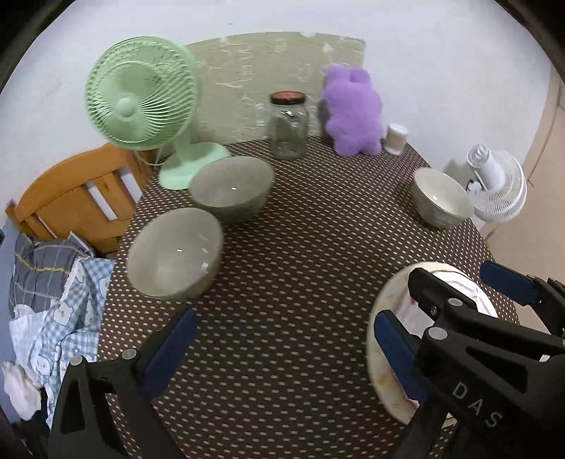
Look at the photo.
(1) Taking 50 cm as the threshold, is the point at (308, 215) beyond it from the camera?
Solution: no
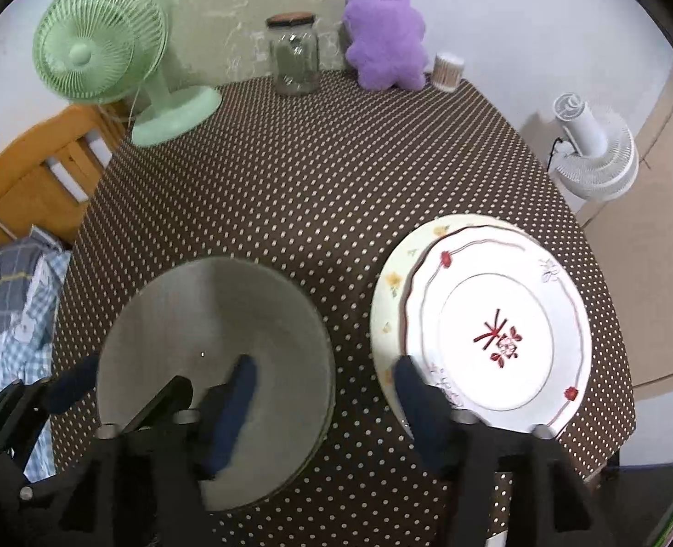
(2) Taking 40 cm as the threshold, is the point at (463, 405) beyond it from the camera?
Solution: no
